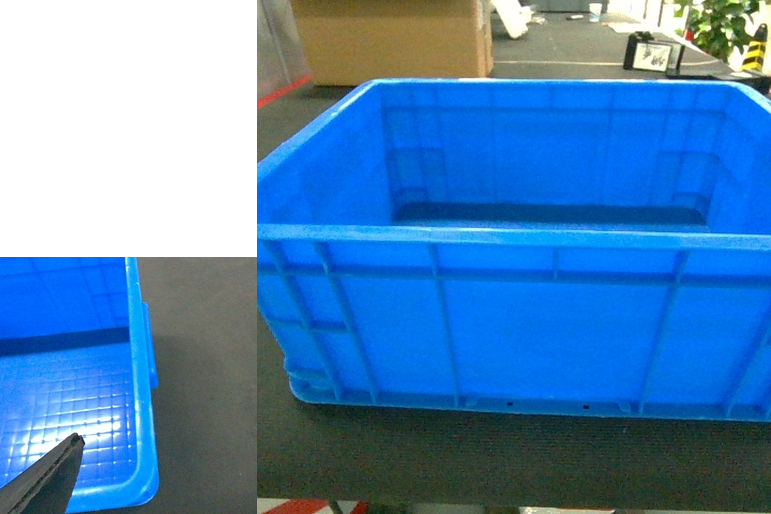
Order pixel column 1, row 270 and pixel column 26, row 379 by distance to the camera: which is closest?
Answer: pixel column 1, row 270
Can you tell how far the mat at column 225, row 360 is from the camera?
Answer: 39.8 centimeters
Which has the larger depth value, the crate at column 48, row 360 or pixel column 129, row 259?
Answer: the crate at column 48, row 360
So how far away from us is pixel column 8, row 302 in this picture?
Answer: 39.1 centimeters
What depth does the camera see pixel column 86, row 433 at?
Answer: 35.5 centimeters
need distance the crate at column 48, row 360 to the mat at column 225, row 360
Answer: 32.0 centimeters
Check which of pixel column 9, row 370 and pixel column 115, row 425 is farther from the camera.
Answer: pixel column 9, row 370
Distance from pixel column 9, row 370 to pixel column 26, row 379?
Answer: 4.1 centimeters
